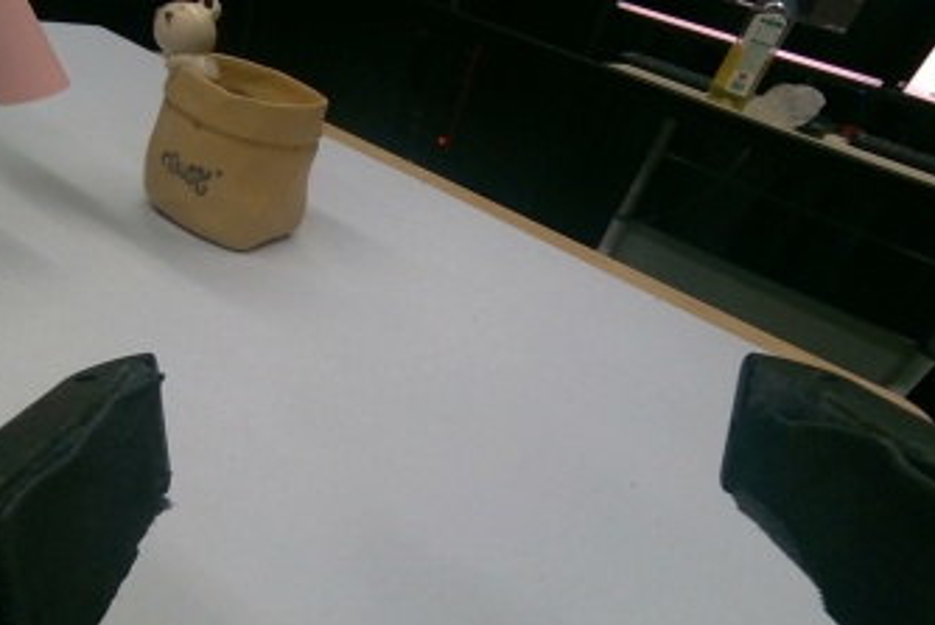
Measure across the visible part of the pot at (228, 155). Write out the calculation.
True size ≈ 8.1 cm
Opposite edges: (155, 120), (320, 133)
Size in pixels = sqrt((320 - 155)^2 + (133 - 120)^2) = 166 px
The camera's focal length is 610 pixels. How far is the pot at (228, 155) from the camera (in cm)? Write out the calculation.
Depth = focal length * true size / size in pixels = 610 * 8.1 / 166 = 29.8 cm
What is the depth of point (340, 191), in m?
0.424
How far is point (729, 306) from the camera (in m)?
1.594
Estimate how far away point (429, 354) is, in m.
0.282
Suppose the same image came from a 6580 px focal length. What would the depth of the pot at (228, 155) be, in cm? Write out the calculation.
Depth = focal length * true size / size in pixels = 6580 * 8.1 / 166 = 321.1 cm
